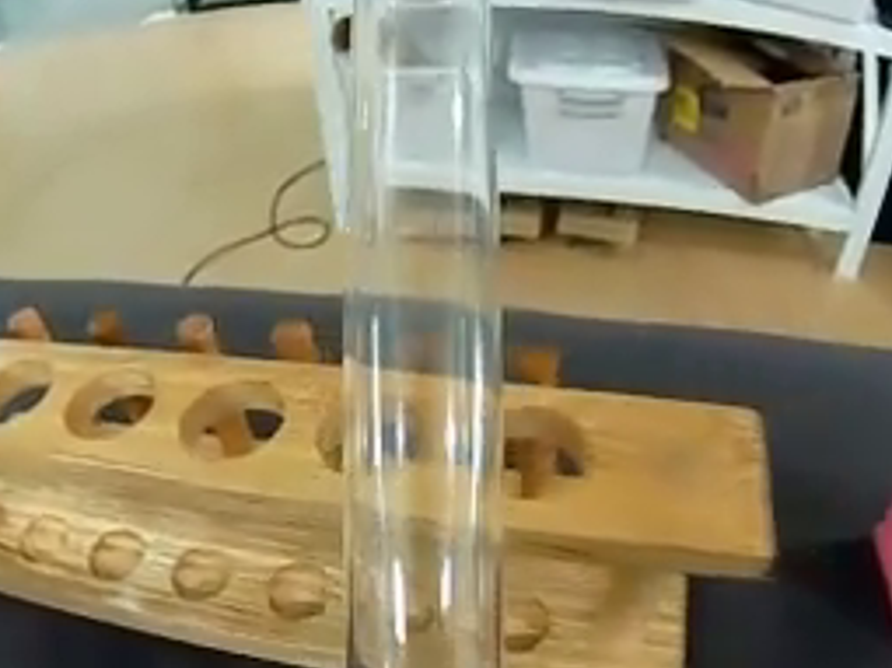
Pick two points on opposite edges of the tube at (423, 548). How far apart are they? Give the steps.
Physical size ~ 2.0 cm
Edges: (348, 549), (499, 548)
Size in pixels = sqrt((499 - 348)**2 + (549 - 548)**2) = 151 px
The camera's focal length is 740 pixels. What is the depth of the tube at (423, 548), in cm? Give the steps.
Depth = focal length * physical size / size in pixels = 740 * 2.0 / 151 = 9.8 cm
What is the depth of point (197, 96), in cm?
224.2
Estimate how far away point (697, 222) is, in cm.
159.1
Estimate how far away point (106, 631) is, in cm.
20.6
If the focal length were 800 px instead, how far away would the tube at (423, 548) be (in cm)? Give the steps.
Depth = focal length * physical size / size in pixels = 800 * 2.0 / 151 = 10.6 cm
